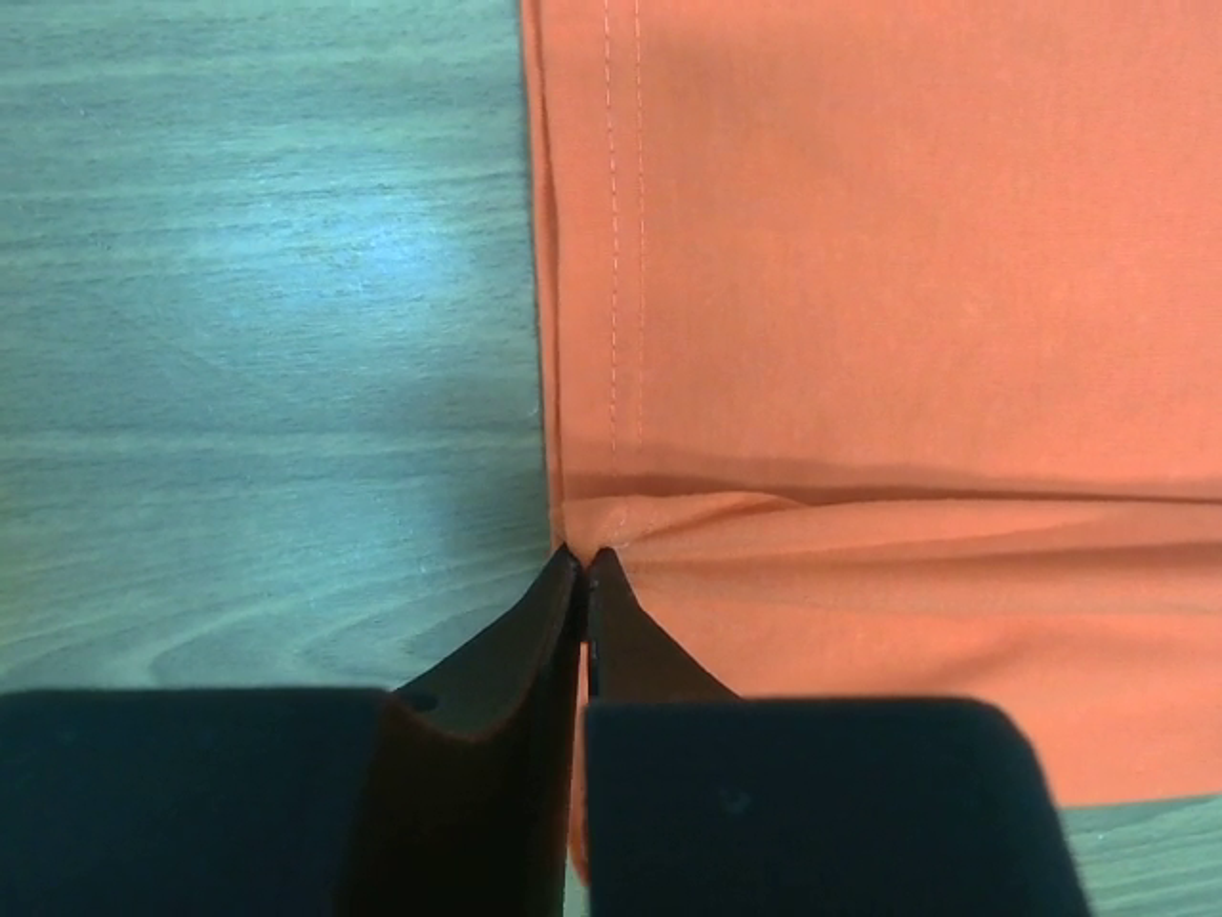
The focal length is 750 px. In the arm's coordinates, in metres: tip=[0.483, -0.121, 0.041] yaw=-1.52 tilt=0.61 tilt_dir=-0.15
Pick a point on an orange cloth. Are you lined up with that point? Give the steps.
Orange cloth: at (881, 256)
Spot straight below the gripper: (577, 532)
Offset right in the picture ≈ 0.066 m
Offset up in the picture ≈ 0.058 m
Picture right, in the arm's axes = (cos(yaw), sin(yaw)) = (cos(-1.52), sin(-1.52)) = (0.051, -0.999)
Picture up, in the arm's axes = (-sin(yaw), cos(yaw)) = (0.999, 0.051)
Move = offset right × picture right + offset up × picture up = 0.066 × (0.051, -0.999) + 0.058 × (0.999, 0.051) = (0.061, -0.063) m
Target = tip + move = (0.483, -0.121) + (0.061, -0.063) = (0.544, -0.184) m
Distance to move = √(0.061² + (-0.063)²) = 0.088 m
Lined up (within 0.02 m)? 0.088 ≥ 0.02, so no
